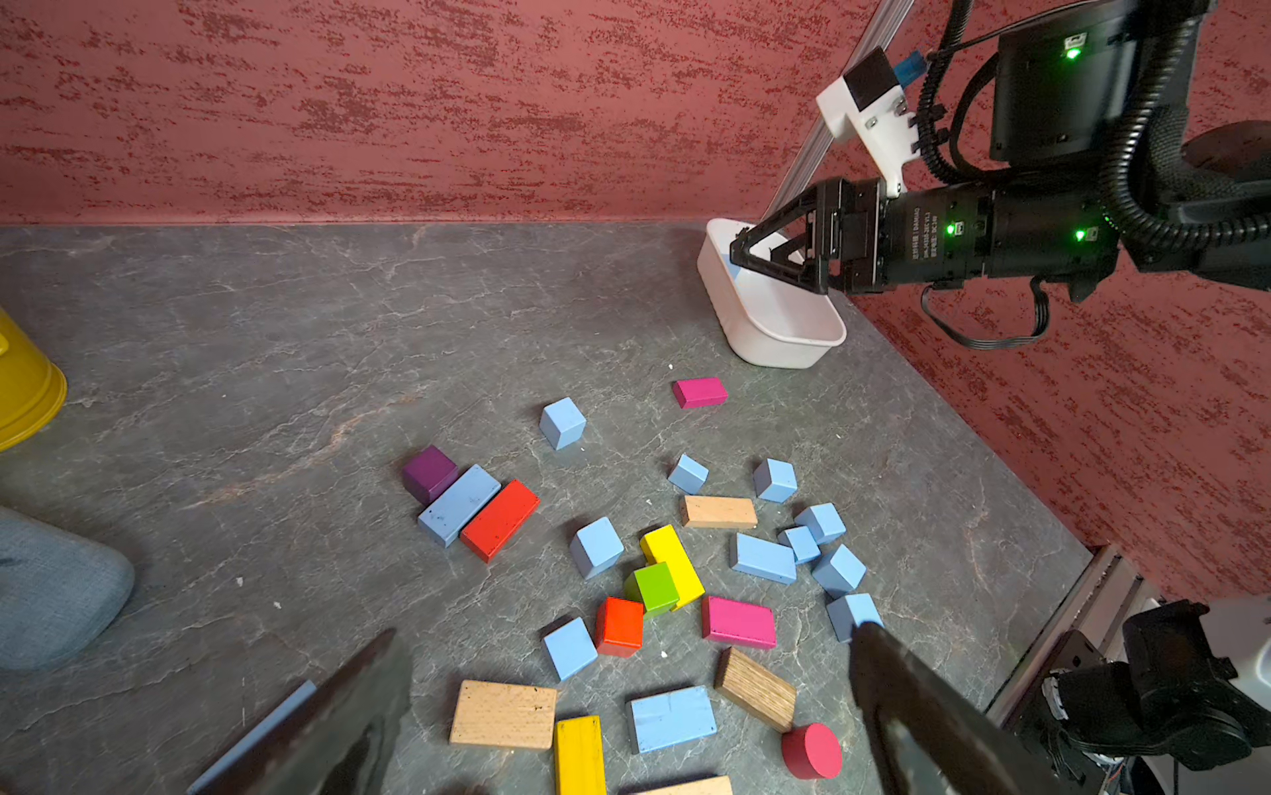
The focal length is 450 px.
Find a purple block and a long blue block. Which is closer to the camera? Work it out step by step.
Purple block: pixel (430, 473), depth ≈ 34.7 cm
Long blue block: pixel (761, 558), depth ≈ 41.2 cm
Depths: 34.7 < 41.2
Closer to the camera: purple block
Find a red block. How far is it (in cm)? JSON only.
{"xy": [514, 503], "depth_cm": 36.9}
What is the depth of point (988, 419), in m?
0.709
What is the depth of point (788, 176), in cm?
88.1
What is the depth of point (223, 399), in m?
0.359
